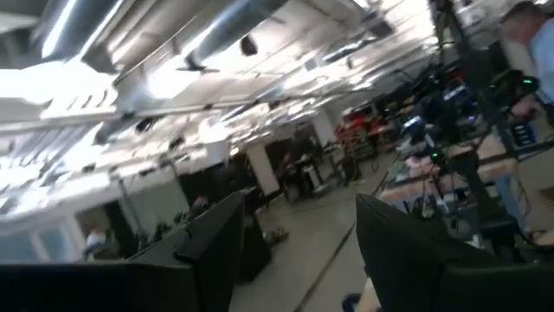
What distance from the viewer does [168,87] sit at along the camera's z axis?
3.472 metres

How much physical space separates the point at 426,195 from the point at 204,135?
12.767ft

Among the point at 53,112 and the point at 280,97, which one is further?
the point at 280,97

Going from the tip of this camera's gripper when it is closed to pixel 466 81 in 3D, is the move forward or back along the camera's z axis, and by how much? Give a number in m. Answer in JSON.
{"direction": "forward", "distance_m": 0.629}

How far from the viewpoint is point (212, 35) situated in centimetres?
293.9

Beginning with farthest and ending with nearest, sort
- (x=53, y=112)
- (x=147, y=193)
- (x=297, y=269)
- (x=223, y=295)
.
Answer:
(x=147, y=193) > (x=297, y=269) > (x=53, y=112) > (x=223, y=295)

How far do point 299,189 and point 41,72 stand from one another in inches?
167.67

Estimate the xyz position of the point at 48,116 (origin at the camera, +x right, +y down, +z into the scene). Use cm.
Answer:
(-220.5, -40.3, 265.3)

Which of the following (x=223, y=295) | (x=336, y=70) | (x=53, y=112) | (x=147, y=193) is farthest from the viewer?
(x=336, y=70)

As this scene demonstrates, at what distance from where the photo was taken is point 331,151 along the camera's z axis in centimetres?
534.3

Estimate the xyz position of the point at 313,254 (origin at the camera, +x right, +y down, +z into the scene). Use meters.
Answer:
(0.456, 1.254, 3.671)

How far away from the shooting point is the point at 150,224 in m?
4.136

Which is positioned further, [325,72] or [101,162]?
[325,72]

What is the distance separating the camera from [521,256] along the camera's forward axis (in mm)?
760

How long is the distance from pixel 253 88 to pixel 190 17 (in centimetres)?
210.6

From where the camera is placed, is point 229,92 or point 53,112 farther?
point 229,92

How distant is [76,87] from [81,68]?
0.331 metres

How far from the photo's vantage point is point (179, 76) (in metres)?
3.380

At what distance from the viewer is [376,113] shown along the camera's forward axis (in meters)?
5.110

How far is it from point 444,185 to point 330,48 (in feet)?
12.343

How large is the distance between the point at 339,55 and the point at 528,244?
15.124 ft

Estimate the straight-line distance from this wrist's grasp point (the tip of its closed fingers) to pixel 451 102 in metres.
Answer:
0.788

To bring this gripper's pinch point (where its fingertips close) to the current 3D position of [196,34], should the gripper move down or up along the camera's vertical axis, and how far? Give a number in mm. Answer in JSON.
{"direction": "up", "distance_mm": 1319}

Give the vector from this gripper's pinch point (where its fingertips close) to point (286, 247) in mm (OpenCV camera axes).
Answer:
(98, 1343, 4194)

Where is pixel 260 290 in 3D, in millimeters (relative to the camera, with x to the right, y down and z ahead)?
(-213, 1554, 3287)

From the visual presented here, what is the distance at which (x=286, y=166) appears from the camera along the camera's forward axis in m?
5.441

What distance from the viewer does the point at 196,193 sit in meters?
4.688
